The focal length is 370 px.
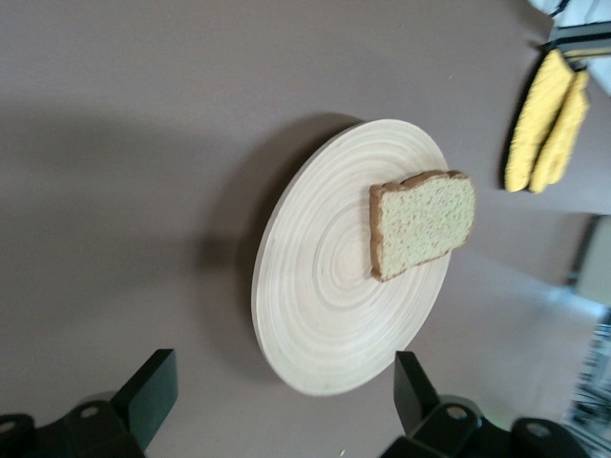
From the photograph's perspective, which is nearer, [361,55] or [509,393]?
[361,55]

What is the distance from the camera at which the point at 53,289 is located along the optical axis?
25.5 cm

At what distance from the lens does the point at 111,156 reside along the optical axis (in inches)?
10.12

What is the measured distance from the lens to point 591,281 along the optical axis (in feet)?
3.449

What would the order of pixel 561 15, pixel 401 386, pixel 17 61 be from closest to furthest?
pixel 401 386
pixel 17 61
pixel 561 15

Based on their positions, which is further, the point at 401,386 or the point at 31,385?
the point at 31,385

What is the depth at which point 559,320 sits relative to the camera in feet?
3.613

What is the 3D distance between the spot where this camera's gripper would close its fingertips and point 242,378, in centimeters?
24.6

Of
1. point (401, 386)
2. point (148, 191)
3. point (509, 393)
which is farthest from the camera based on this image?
point (509, 393)

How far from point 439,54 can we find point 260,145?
27.5 centimetres

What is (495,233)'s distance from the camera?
0.669 m

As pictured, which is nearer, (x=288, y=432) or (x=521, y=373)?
(x=288, y=432)

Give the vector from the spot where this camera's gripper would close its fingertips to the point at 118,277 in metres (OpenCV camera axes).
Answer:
(-0.134, -0.029, 0.116)

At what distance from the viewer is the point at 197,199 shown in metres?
0.305

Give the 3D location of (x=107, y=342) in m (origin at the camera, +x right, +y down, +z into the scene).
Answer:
(-0.157, 0.085, 0.287)

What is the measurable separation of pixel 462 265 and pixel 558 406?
3.957 ft

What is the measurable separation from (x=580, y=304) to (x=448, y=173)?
1.112m

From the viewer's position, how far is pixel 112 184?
262 mm

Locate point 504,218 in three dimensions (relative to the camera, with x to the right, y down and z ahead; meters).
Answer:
(0.360, -0.026, 0.676)

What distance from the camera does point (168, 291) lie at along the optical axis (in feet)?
1.012

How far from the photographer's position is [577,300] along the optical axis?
1169 millimetres

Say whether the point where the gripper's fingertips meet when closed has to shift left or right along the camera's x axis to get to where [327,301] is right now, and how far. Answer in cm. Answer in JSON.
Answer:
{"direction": "right", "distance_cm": 3.2}

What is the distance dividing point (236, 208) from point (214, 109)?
0.086 m

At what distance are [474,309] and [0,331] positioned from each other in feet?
2.256

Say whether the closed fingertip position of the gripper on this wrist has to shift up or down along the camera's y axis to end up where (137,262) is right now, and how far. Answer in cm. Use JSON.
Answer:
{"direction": "up", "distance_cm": 3.9}

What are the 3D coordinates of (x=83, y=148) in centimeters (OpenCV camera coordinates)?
(-15.0, -5.7, 24.5)

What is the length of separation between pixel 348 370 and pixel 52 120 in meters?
0.388
